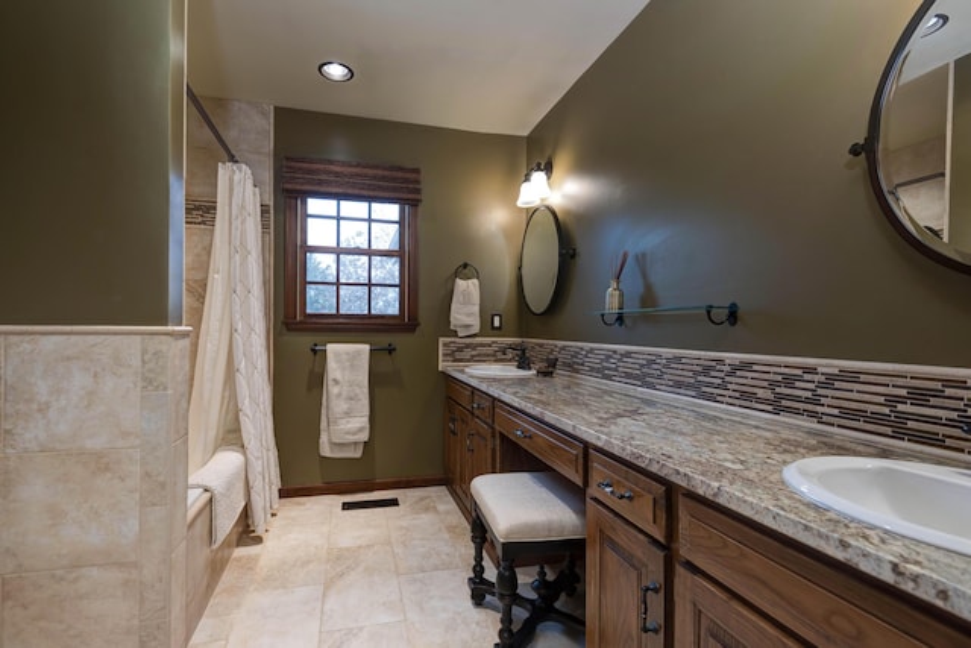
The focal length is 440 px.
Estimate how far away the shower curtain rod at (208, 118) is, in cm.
220.5
